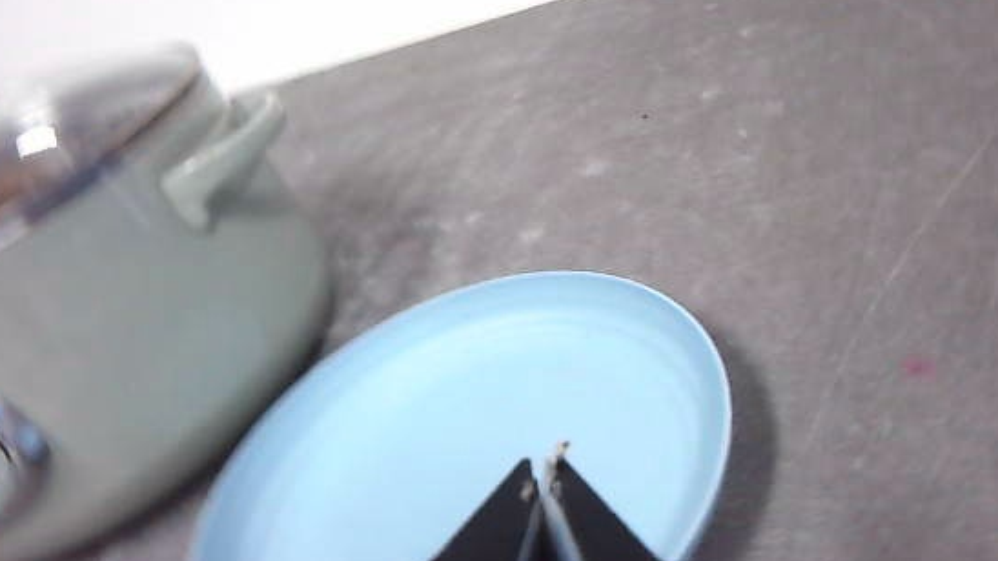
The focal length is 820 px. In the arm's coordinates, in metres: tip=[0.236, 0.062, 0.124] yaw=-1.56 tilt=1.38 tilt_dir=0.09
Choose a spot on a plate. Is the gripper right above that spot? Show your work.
Plate: pixel (376, 456)
Where the gripper would land: below the image
Gap right in the image: about -0.109 m
Gap up in the image: about 0.150 m
Image right, in the arm's axes = (cos(yaw), sin(yaw)) = (cos(-1.56), sin(-1.56)) = (0.011, -1.000)
Image up, in the arm's axes = (-sin(yaw), cos(yaw)) = (1.000, 0.011)
Move = gap right * image right + gap up * image up = -0.109 * (0.011, -1.000) + 0.150 * (1.000, 0.011) = (0.149, 0.111) m
Goal = tip + move = (0.236, 0.062) + (0.149, 0.111) = (0.385, 0.173) m
Length of the move = sqrt(0.149^2 + 0.111^2) = 0.186 m
Lined up (within 0.02 m)? 0.186 >= 0.02, so no
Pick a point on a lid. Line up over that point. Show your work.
Lid: pixel (28, 142)
Where the gripper would land: below the image
Gap right in the image: about -0.287 m
Gap up in the image: about 0.327 m
Image right, in the arm's axes = (cos(yaw), sin(yaw)) = (cos(-1.56), sin(-1.56)) = (0.011, -1.000)
Image up, in the arm's axes = (-sin(yaw), cos(yaw)) = (1.000, 0.011)
Move = gap right * image right + gap up * image up = -0.287 * (0.011, -1.000) + 0.327 * (1.000, 0.011) = (0.324, 0.291) m
Goal = tip + move = (0.236, 0.062) + (0.324, 0.291) = (0.560, 0.353) m
Length of the move = sqrt(0.324^2 + 0.291^2) = 0.435 m
Lined up to begin with (within 0.02 m)? 0.435 >= 0.02, so no
